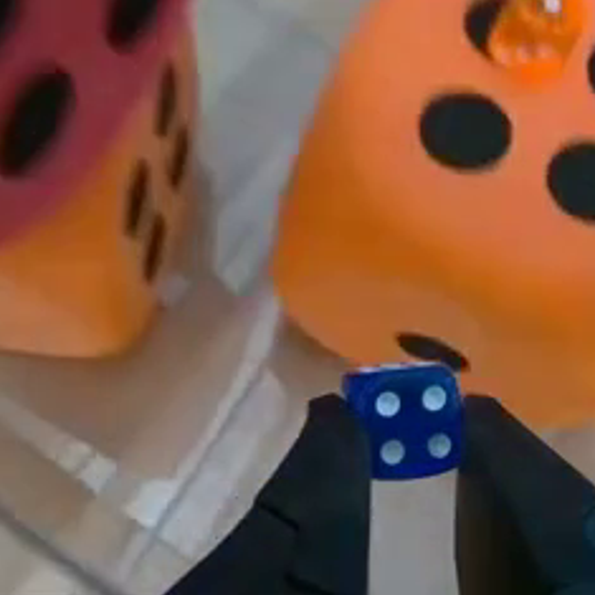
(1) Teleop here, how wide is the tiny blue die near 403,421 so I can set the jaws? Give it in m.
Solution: 0.012 m
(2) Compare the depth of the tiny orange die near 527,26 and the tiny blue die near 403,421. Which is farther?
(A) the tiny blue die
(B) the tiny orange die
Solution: (B)
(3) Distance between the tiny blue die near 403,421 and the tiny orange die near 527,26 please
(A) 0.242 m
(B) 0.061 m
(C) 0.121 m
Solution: (C)
